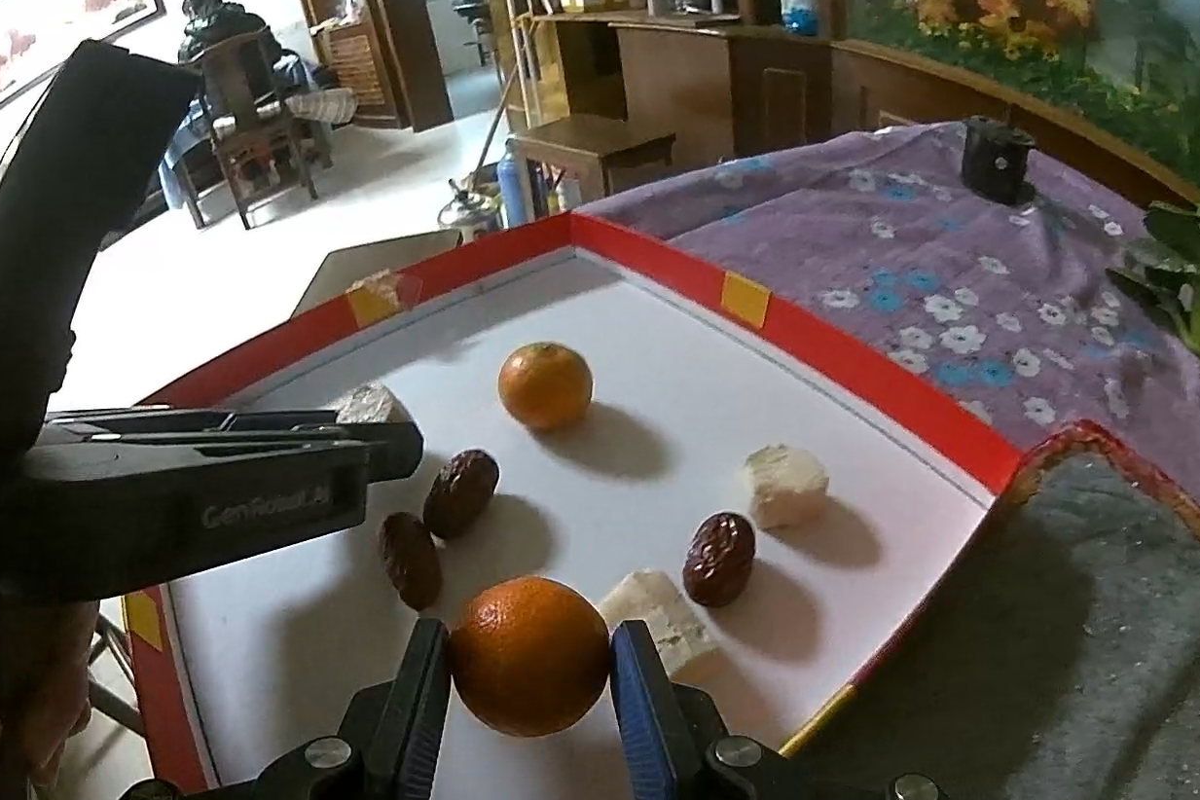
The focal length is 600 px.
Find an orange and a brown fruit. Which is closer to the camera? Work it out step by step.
Orange: pixel (527, 645), depth ~ 11.1 cm
Brown fruit: pixel (408, 553), depth ~ 16.9 cm
Depths: 11.1 < 16.9
Closer to the camera: orange
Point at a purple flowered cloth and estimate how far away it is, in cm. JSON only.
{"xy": [998, 303], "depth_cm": 24.9}
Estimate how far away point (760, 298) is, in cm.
22.8
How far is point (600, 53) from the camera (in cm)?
169.9
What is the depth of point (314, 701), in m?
0.156
